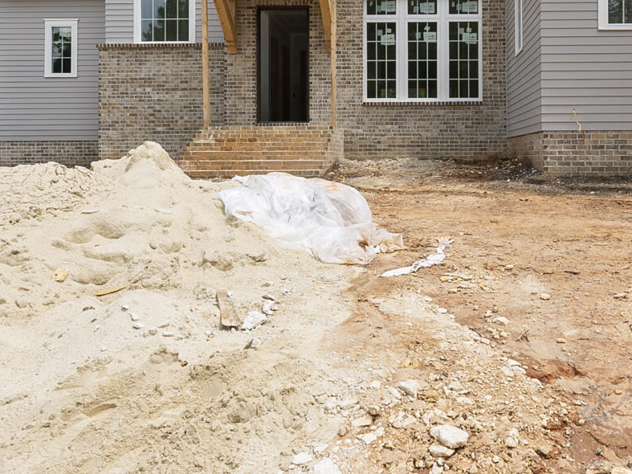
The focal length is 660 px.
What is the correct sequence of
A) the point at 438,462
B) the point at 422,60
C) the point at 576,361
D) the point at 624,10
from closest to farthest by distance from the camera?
the point at 438,462 → the point at 576,361 → the point at 624,10 → the point at 422,60

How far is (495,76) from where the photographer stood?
13355mm

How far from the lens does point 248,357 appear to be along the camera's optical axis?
3.53m

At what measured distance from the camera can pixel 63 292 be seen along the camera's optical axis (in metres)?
4.42

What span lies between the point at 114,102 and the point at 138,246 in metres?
11.6

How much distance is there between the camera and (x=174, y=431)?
3034 mm

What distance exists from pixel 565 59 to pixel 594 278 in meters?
6.52

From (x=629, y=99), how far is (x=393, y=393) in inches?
343

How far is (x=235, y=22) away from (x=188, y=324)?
1160 cm

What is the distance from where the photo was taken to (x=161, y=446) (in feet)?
9.71

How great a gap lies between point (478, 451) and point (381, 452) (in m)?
0.38

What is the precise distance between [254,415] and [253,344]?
75 centimetres

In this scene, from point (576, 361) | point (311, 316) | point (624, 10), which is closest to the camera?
point (576, 361)

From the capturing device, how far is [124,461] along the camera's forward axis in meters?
2.93

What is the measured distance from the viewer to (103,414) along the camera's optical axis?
3259 mm

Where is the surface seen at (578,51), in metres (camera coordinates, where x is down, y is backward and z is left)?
(-3.02, -9.84, -4.29)

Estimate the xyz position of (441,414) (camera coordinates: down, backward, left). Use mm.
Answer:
(740, -2873, -560)

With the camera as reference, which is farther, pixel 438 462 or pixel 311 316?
pixel 311 316

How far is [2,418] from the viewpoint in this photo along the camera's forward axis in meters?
3.30

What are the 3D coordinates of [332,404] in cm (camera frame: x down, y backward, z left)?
(72, -305, -10)

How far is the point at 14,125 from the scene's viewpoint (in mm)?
17147

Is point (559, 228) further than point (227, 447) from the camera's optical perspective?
Yes
